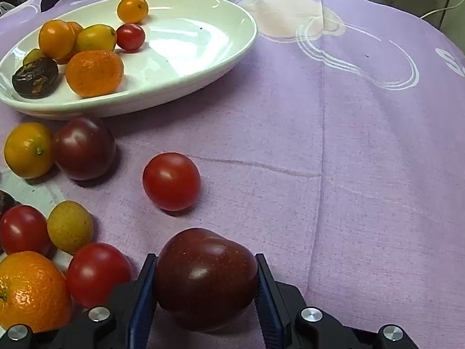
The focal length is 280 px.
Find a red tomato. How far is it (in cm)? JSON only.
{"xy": [171, 179], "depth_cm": 13.9}
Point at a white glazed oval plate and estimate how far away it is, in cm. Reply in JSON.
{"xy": [198, 35], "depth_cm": 26.6}
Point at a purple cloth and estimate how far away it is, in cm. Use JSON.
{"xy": [353, 152], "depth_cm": 17.4}
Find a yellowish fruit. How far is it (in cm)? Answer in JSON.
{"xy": [69, 220], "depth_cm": 12.8}
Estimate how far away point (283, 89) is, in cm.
21.4
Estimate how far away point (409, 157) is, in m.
0.17
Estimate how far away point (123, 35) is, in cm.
23.0
